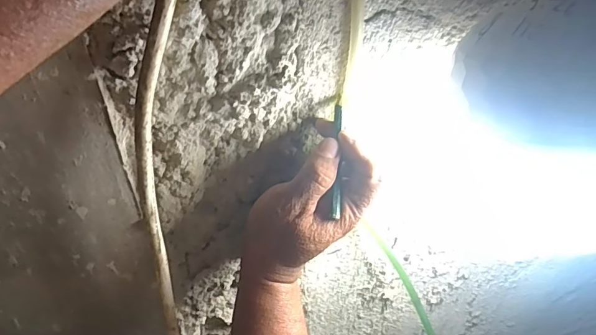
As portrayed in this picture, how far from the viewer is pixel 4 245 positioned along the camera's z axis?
296mm

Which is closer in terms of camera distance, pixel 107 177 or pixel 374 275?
pixel 107 177

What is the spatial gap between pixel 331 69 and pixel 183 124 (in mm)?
113

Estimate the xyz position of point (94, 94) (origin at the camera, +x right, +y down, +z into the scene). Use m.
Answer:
(-0.118, -0.042, 0.248)

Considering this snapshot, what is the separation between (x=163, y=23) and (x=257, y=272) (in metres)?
0.188

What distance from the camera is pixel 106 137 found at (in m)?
0.269

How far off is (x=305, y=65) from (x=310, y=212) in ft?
0.344

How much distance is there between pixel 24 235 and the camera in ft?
0.970

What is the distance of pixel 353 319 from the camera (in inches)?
22.25

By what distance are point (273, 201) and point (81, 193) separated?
0.130 m

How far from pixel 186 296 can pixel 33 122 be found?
0.219m

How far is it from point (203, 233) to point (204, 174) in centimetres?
5.9

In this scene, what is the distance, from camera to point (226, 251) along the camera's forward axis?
38.7 cm

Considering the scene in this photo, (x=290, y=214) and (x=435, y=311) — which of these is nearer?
(x=290, y=214)

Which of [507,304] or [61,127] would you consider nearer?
[61,127]

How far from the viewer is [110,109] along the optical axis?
0.258 metres

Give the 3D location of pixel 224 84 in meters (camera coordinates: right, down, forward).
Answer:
(-0.048, -0.054, 0.281)

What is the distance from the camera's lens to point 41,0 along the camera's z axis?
0.131 m

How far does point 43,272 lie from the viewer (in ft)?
1.063

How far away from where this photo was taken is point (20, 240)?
0.978 feet

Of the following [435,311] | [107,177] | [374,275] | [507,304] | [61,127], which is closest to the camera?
[61,127]

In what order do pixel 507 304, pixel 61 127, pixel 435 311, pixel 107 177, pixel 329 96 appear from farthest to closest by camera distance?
pixel 507 304, pixel 435 311, pixel 329 96, pixel 107 177, pixel 61 127

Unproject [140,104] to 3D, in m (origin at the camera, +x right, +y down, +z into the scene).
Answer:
(-0.089, -0.035, 0.242)
